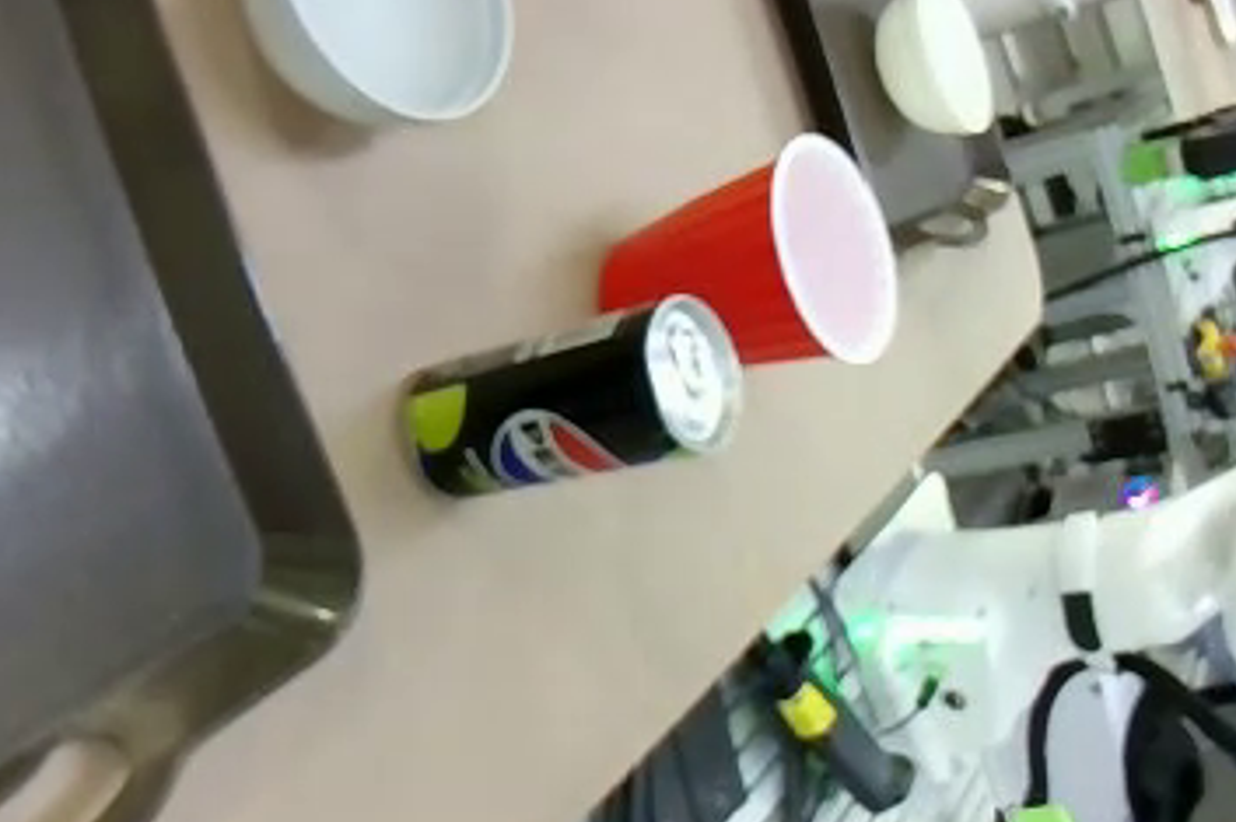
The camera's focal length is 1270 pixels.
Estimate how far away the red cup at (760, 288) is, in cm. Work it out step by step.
Physical size ≈ 8.2 cm
Opposite edges: (707, 198), (801, 358)
Size in pixels = sqrt((801 - 707)^2 + (358 - 198)^2) = 186 px
Distance from the camera = focal length * physical size / size in pixels = 1270 * 8.2 / 186 = 56.0 cm
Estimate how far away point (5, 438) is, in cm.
35.0
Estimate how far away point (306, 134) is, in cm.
47.9
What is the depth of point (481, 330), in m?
0.54
